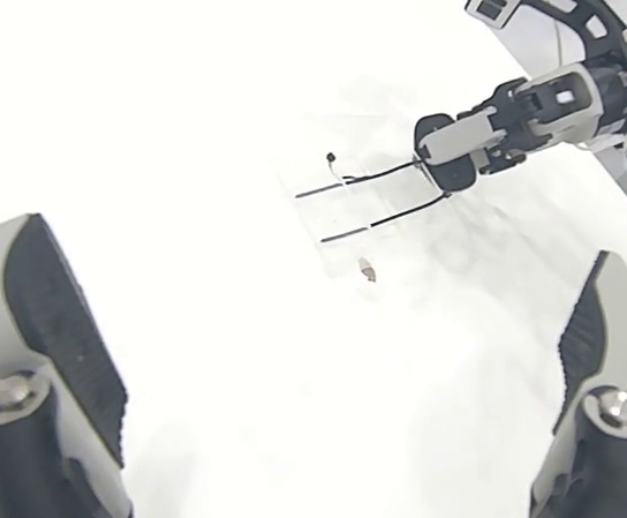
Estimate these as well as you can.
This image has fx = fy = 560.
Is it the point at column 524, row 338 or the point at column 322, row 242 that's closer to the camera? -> Looking at the point at column 524, row 338 and the point at column 322, row 242, the camera sits closer to the point at column 322, row 242.
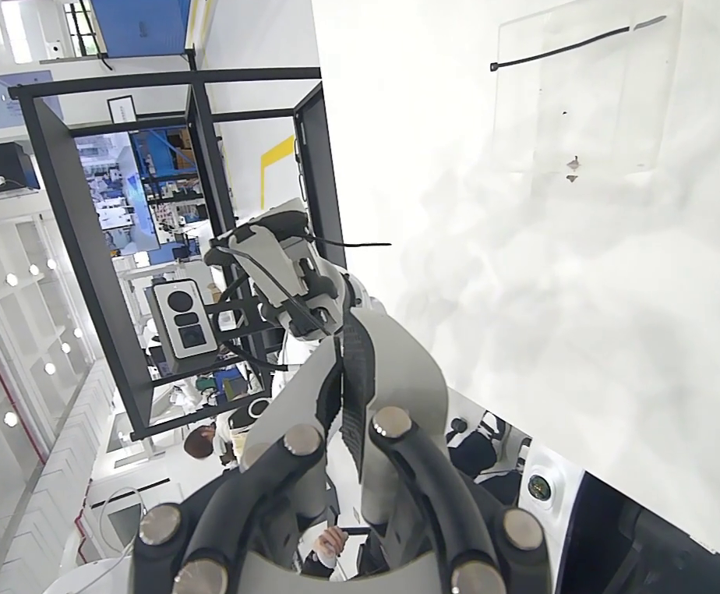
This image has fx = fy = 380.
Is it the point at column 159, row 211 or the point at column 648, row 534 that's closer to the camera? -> Looking at the point at column 159, row 211 and the point at column 648, row 534, the camera sits closer to the point at column 648, row 534.
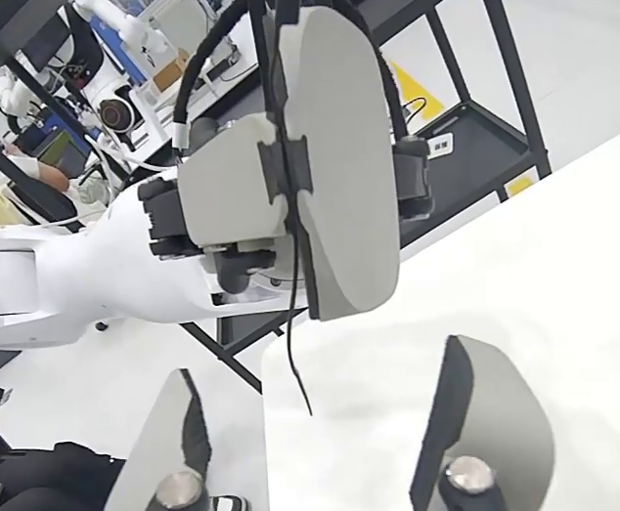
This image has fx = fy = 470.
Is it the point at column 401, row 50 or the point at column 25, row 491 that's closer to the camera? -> Looking at the point at column 401, row 50 and the point at column 25, row 491, the camera sits closer to the point at column 25, row 491.
